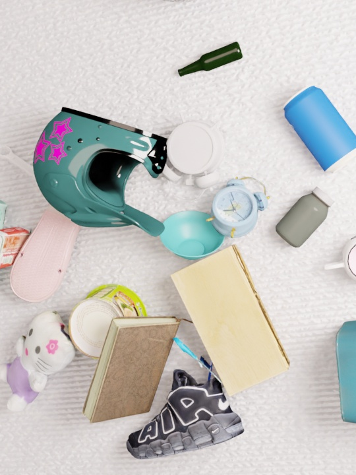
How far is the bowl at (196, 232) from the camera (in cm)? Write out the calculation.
Edges: (159, 236), (224, 236)
Real span across the view ≈ 12.2 cm
Apparent span = 224 − 159 = 65 px
Focal length ≈ 600 px
Distance = focal length × real span / apparent span = 600 × 12.2 / 65 = 112.6 cm
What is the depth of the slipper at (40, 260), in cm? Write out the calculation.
Edges: (68, 218), (22, 300)
Real span across the view ≈ 18.9 cm
Apparent span = √((68 − 22)² + (300 − 218)²) = 94 px
Distance = focal length × real span / apparent span = 600 × 18.9 / 94 = 120.6 cm
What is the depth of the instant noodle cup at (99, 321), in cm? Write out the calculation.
Edges: (72, 343), (133, 291)
Real span across the view ≈ 15.6 cm
Apparent span = √((133 − 72)² + (343 − 291)²) = 80 px
Distance = focal length × real span / apparent span = 600 × 15.6 / 80 = 117.0 cm
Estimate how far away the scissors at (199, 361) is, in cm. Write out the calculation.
Edges: (173, 339), (219, 378)
Real span across the view ≈ 11.2 cm
Apparent span = √((219 − 173)² + (378 − 339)²) = 60 px
Distance = focal length × real span / apparent span = 600 × 11.2 / 60 = 112.0 cm
